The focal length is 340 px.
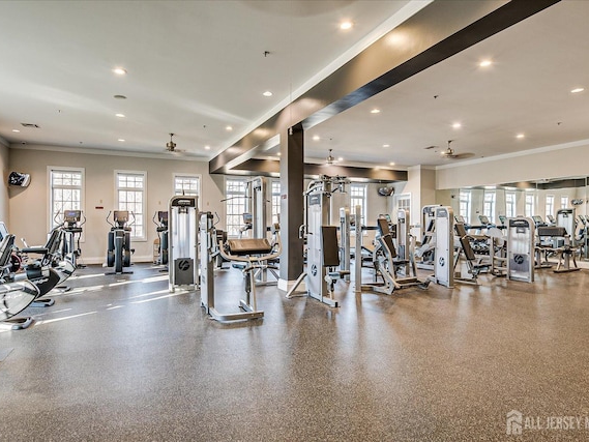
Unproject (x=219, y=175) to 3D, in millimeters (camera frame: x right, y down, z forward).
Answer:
(-2427, -1478, 10932)

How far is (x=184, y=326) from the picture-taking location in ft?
12.3

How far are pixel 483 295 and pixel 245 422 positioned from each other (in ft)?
15.7

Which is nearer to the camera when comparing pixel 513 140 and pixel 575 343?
pixel 575 343

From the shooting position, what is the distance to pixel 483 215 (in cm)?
1112

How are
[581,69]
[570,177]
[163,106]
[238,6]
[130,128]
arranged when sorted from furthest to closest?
[570,177] > [130,128] > [163,106] > [581,69] > [238,6]

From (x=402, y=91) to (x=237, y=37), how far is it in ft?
9.23

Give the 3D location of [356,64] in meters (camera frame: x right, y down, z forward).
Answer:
(0.73, -1.83, 4.00)

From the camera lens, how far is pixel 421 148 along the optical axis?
9.56 m

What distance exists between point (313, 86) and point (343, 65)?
2.41 feet

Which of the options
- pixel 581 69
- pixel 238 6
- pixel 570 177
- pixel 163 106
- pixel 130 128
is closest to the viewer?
pixel 238 6

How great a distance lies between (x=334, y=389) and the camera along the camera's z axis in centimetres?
234

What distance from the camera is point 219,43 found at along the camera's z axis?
3.94 metres

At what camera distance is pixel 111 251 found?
8.49 metres

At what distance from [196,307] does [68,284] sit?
11.3 ft

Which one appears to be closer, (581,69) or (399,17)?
(399,17)

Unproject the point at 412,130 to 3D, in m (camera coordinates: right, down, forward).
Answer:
(2.65, -2.03, 7.72)

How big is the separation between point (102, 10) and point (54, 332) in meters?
3.31

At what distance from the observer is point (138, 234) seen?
1009cm

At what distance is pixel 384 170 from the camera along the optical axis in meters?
12.4

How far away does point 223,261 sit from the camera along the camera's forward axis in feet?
29.6

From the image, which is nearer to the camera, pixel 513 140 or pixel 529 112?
pixel 529 112

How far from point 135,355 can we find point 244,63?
3.67m
